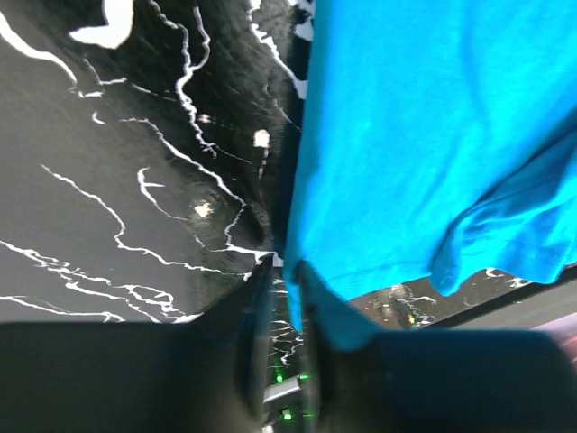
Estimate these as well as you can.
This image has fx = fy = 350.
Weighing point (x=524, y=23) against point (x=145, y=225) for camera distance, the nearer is point (x=524, y=23).
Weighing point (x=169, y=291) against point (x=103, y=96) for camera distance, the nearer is point (x=103, y=96).
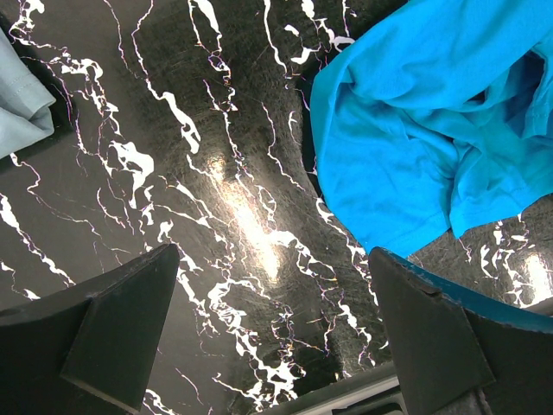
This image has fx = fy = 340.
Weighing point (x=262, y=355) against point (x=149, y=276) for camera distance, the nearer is point (x=149, y=276).
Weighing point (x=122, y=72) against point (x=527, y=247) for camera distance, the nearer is point (x=122, y=72).
